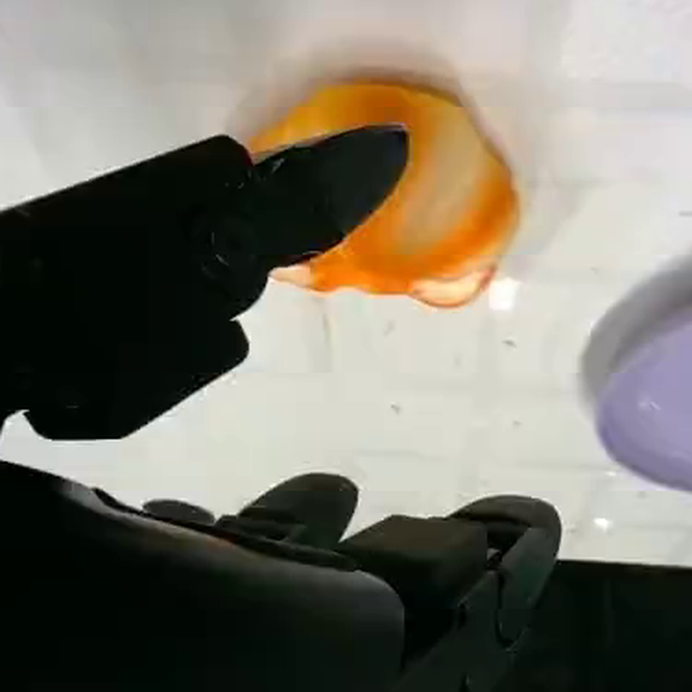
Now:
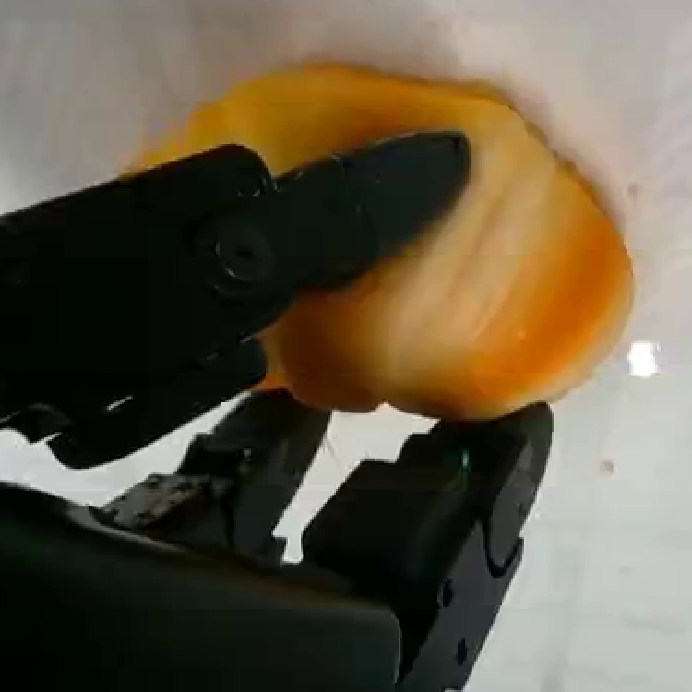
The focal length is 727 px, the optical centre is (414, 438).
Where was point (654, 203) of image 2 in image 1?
[540, 191]
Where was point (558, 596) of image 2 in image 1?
[473, 451]
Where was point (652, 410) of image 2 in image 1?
[537, 305]
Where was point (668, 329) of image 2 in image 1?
[547, 256]
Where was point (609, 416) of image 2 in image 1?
[513, 310]
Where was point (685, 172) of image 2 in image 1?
[555, 176]
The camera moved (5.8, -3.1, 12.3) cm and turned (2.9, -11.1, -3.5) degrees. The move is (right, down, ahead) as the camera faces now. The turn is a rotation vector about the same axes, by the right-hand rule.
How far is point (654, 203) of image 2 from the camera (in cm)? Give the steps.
Match in image 1: (540, 191)
Lens distortion: small
With the camera's turn undone = (540, 191) rotated by (-2.9, 11.1, 3.5) degrees = (703, 232)
Shift in x = 703 − 654 = 49 px
Pixels from centre = 703 − 414 = 289 px
Depth = (focal length × move right − pixels from centre × move ahead) ÷ shift = (727 × 5.8 − 289 × 12.3) ÷ 49 = (4216.6 − 3554.7) ÷ 49 = 661.9 ÷ 49 = 13.5 cm
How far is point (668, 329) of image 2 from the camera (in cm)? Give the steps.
Match in image 1: (547, 256)
Lens distortion: small
With the camera's turn undone = (547, 256) rotated by (-2.9, 11.1, 3.5) degrees = (708, 299)
Shift in x = 708 − 668 = 40 px
Pixels from centre = 708 − 414 = 294 px
Depth = (focal length × move right − pixels from centre × move ahead) ÷ shift = (727 × 5.8 − 294 × 12.3) ÷ 40 = (4216.6 − 3616.2) ÷ 40 = 600.4 ÷ 40 = 15.0 cm
